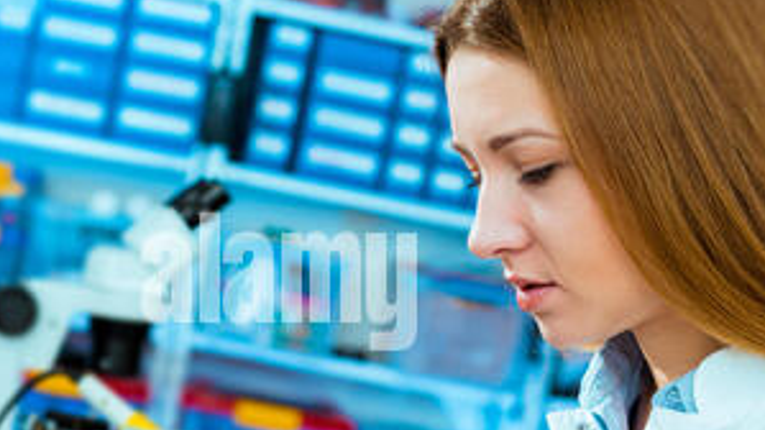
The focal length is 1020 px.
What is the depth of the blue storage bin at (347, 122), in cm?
246.3
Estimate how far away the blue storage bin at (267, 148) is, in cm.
249.0
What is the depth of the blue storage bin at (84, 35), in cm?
241.0
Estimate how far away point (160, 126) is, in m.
2.473
